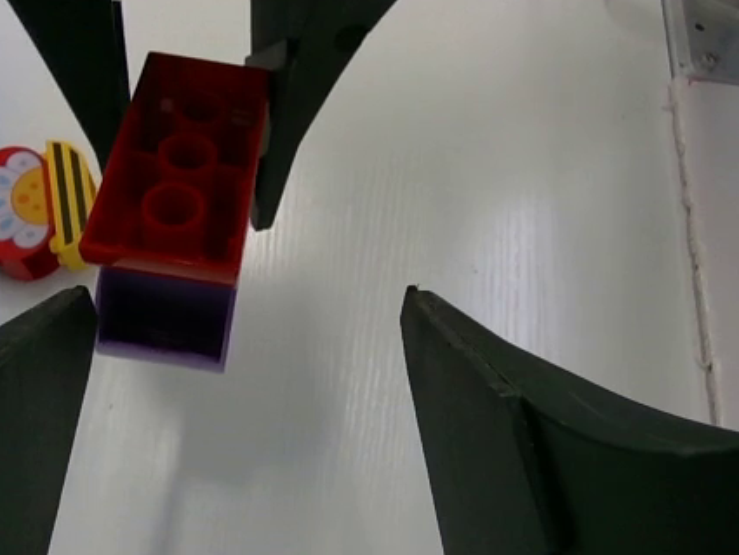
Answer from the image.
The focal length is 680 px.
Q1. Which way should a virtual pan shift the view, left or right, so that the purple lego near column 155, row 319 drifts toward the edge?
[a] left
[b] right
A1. b

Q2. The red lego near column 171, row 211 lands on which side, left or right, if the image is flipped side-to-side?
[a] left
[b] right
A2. b

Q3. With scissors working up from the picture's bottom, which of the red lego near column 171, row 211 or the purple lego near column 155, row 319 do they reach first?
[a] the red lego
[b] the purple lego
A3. b

